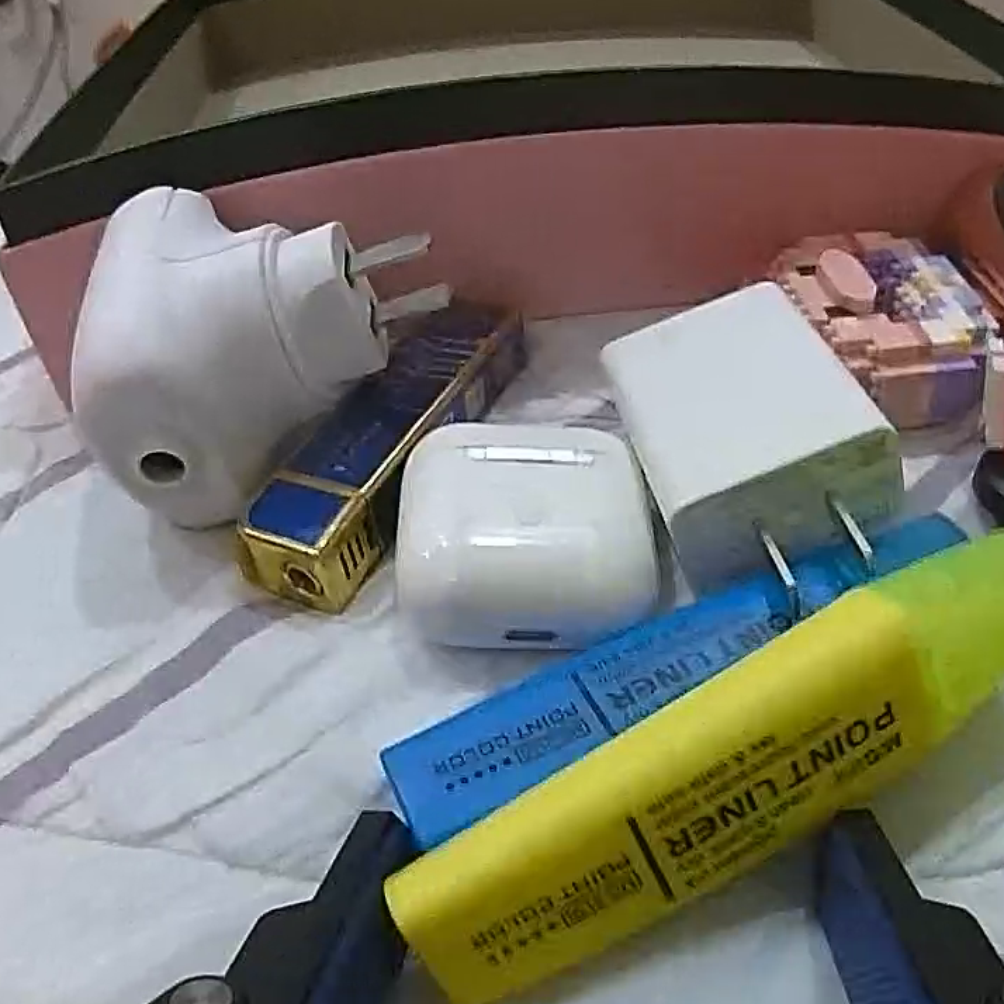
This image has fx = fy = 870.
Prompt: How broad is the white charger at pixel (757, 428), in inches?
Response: roughly 1.5 inches

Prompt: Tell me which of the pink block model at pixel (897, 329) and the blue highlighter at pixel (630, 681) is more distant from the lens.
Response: The pink block model is further away.

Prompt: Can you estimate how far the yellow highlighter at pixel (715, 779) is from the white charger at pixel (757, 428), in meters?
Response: Roughly 0.059 meters in a straight line.

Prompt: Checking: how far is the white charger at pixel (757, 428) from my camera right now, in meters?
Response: That's 0.133 meters.

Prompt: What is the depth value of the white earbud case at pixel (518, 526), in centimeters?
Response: Its depth is about 13.2 centimeters.

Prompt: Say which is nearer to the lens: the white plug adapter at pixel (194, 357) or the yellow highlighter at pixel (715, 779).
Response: The yellow highlighter is nearer the lens.

